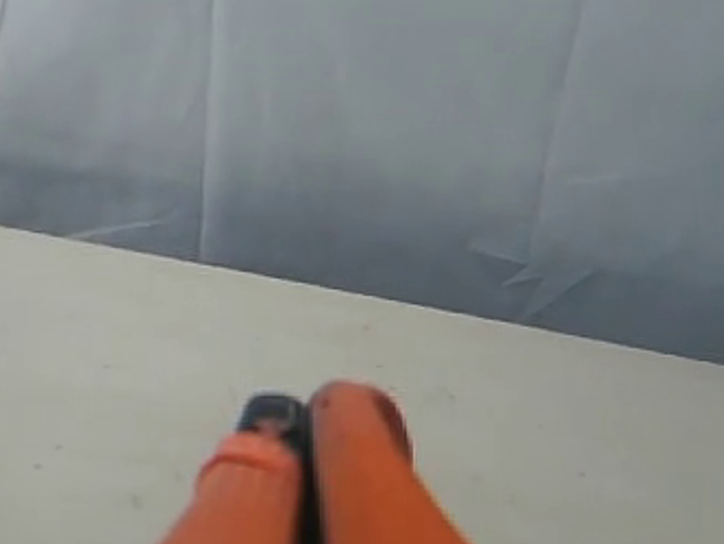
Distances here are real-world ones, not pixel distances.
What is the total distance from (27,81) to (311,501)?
0.776m

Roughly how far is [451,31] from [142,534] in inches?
15.17

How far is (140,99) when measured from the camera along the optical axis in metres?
0.798

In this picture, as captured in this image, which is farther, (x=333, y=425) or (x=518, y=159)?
(x=518, y=159)

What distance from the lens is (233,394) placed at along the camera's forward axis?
641 millimetres

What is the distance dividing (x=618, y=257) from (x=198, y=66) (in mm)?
336

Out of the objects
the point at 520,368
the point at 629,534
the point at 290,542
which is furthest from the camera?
the point at 520,368

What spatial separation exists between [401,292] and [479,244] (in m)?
0.076

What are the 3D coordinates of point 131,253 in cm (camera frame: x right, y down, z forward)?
(-16.4, -1.3, 75.9)

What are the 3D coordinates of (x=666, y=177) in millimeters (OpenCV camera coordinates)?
(209, -66, 748)

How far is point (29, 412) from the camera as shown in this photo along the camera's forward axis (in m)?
0.603

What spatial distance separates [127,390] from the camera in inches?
24.85

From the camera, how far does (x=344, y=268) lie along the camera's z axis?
2.742 ft

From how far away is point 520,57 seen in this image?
0.723 metres

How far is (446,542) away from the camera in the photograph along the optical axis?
0.289 feet

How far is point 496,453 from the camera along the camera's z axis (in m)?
0.628

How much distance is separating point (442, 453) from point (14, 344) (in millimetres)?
266

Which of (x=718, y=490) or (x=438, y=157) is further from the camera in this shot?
(x=438, y=157)

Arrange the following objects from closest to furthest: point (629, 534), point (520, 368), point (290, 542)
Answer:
1. point (290, 542)
2. point (629, 534)
3. point (520, 368)

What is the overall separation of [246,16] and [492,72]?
0.178 meters

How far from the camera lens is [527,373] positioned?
69.8cm

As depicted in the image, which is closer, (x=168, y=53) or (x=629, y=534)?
(x=629, y=534)

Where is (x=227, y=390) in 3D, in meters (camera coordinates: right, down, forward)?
(-0.081, 0.070, 0.644)
